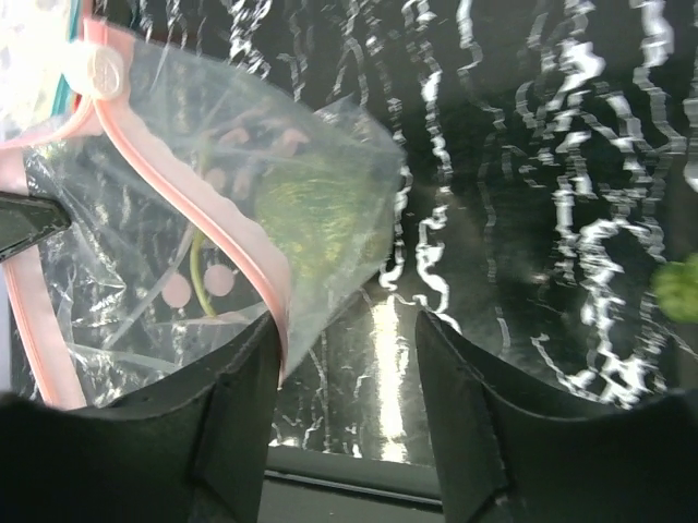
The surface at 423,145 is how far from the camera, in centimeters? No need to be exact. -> 40 centimeters
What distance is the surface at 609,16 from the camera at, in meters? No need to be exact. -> 0.34 meters
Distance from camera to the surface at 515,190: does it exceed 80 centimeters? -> nope
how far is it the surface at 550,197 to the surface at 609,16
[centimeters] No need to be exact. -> 15 centimeters
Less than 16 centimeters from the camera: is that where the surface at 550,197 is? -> nope
